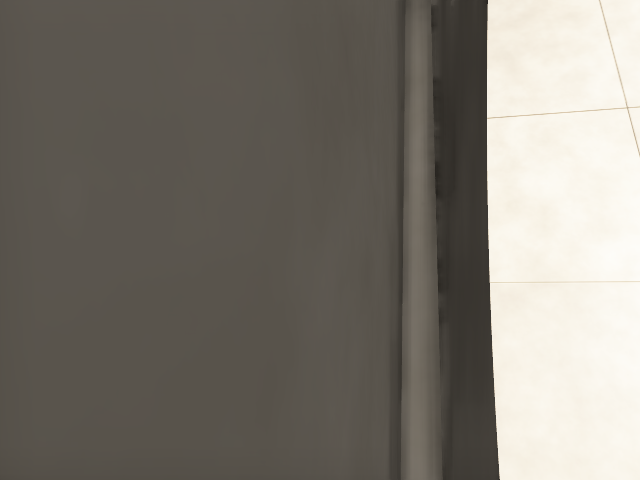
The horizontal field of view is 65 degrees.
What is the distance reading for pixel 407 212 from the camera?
5.198ft

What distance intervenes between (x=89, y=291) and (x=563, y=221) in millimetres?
1528

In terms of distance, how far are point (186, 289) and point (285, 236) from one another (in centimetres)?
14.0

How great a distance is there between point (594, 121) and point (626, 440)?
959 millimetres

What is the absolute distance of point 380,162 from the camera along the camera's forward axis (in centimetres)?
94.4

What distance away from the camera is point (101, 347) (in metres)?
0.15

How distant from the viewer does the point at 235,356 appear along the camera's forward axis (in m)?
0.25

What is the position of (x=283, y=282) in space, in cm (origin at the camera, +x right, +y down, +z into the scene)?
(-2.4, 2.8, 33.0)

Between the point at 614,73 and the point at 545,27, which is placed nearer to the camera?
the point at 614,73

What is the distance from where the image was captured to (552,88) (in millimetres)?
1695

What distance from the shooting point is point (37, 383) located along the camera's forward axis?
0.413 ft

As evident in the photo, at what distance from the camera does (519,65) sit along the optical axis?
1.77m

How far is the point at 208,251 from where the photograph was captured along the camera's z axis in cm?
22.2

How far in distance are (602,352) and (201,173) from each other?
134.1 cm

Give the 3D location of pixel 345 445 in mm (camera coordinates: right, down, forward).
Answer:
(27, 217, 530)

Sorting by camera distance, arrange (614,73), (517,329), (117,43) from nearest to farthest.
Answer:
(117,43), (517,329), (614,73)

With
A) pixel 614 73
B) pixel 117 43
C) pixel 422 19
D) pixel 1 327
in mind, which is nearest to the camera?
pixel 1 327

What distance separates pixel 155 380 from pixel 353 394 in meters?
0.44

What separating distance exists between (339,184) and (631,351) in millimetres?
1105

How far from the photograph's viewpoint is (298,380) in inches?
14.14

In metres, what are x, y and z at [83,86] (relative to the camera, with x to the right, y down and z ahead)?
(-0.068, -0.044, 0.145)

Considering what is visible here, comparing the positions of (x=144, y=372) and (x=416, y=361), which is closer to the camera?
(x=144, y=372)
